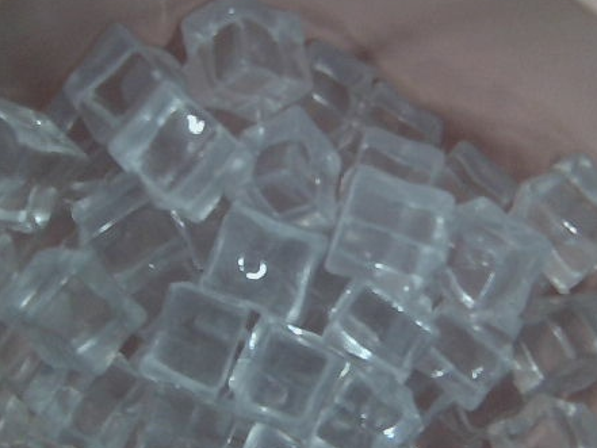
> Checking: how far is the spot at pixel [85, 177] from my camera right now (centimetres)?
14.9 cm or so.
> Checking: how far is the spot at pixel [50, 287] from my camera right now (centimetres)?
14.8 cm or so.
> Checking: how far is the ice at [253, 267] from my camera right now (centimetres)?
14.8 cm or so.
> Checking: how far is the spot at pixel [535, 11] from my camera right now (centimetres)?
12.6 cm or so.
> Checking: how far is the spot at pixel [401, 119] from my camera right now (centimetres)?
17.0 cm or so.
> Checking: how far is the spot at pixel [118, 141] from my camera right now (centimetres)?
14.5 cm or so.
